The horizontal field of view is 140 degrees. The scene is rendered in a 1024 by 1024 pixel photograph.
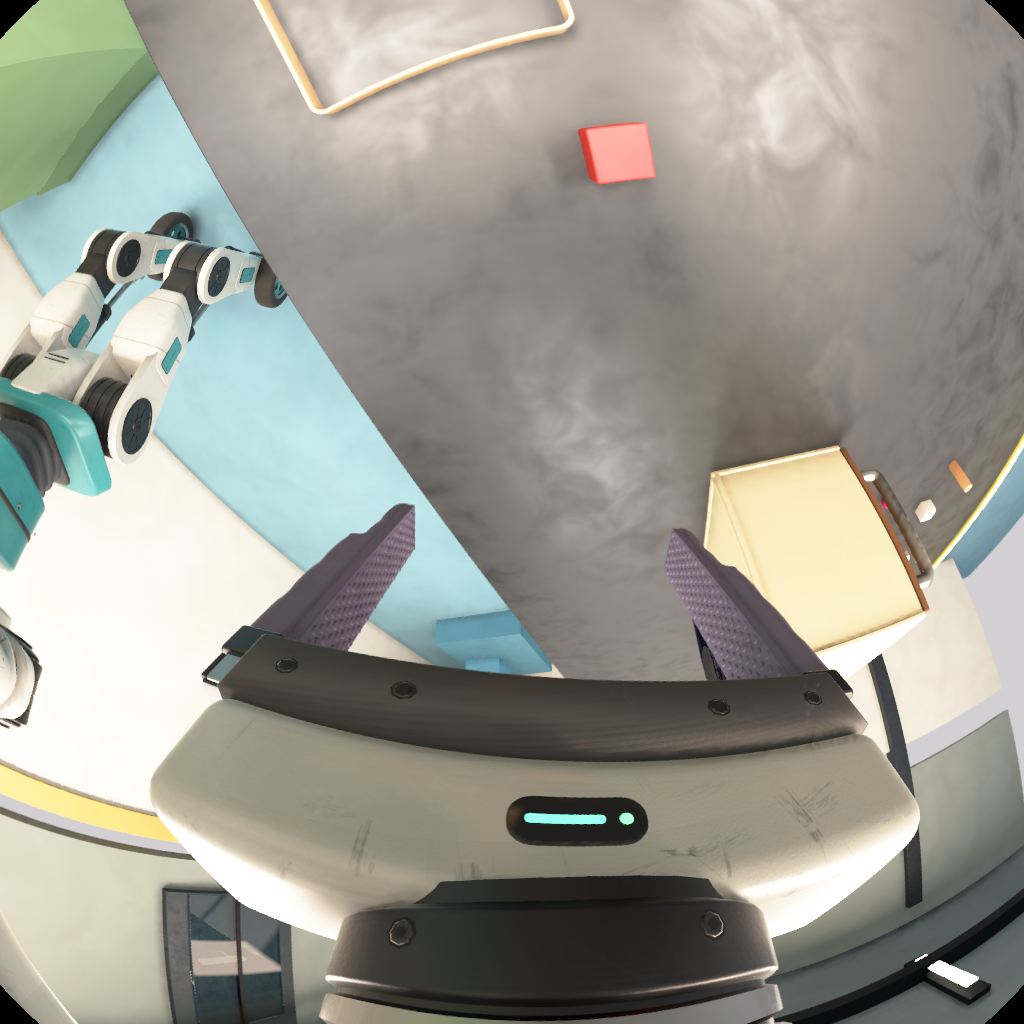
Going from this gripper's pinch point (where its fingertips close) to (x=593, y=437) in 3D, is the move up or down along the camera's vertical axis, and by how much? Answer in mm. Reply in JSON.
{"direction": "up", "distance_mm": 83}

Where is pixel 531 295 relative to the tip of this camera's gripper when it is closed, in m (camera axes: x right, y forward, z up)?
(-0.001, 0.066, 0.168)

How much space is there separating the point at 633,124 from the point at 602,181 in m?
0.042

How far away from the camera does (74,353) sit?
40.4 cm

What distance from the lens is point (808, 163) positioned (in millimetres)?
168

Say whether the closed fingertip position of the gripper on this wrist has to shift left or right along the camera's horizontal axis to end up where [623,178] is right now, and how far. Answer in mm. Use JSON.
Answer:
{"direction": "right", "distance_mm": 48}

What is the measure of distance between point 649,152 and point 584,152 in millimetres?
41

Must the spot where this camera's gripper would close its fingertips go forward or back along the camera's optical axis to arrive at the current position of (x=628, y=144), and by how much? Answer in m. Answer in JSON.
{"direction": "back", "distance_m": 0.043}

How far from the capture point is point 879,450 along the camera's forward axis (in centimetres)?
38.4

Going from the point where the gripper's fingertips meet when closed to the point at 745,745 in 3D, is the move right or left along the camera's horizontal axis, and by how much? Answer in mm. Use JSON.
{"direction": "right", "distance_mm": 25}

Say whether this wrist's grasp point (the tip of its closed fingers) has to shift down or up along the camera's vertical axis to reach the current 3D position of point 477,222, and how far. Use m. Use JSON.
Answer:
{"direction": "up", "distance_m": 0.203}

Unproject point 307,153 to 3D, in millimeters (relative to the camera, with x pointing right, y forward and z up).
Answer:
(-131, 176, 229)

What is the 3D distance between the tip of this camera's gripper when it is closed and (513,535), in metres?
0.297

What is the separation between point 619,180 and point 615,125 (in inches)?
1.38

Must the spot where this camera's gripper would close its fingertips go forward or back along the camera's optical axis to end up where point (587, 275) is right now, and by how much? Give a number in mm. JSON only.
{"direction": "forward", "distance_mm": 53}

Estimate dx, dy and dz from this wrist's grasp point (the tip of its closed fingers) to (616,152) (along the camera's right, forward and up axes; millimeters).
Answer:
(43, -38, 214)

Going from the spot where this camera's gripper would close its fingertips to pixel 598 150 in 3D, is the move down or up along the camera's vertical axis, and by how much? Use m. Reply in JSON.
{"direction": "up", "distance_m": 0.214}

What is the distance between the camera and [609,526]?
49.4cm

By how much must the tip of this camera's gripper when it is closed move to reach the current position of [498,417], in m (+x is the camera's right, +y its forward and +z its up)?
(-0.027, 0.156, 0.097)

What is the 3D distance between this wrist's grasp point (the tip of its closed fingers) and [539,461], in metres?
0.210
